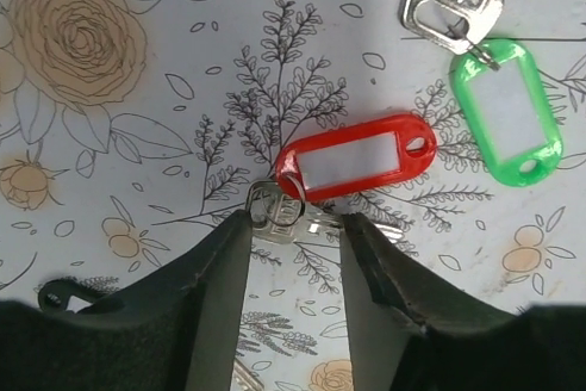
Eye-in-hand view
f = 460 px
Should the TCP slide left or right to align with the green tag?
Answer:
Right
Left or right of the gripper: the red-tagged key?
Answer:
Right
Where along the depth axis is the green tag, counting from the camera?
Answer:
130 millimetres
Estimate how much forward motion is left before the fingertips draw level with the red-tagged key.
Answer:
11 millimetres
